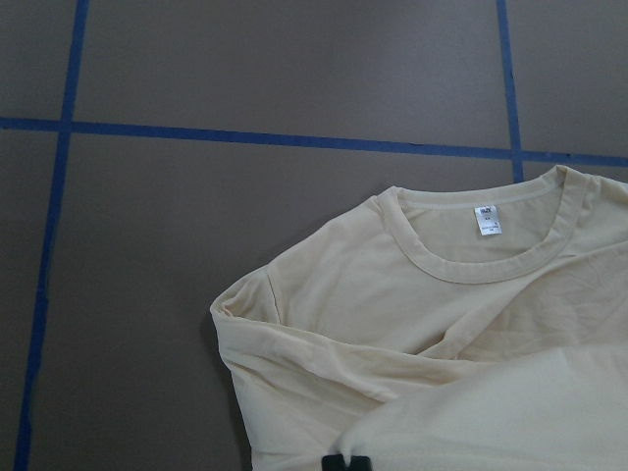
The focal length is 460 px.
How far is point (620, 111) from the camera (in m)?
0.444
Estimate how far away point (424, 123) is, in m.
0.420
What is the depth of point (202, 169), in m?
0.390
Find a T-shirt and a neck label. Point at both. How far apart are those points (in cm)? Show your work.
T-shirt: at (408, 339), depth: about 37.6 cm
Neck label: at (487, 216), depth: about 40.4 cm
Difference across the image: about 12.7 cm
Depth difference = 40.4 - 37.6 = 2.8 cm
Total distance = sqrt(difference across the image^2 + depth difference^2) = sqrt(12.7^2 + 2.8^2) = 13.0 cm
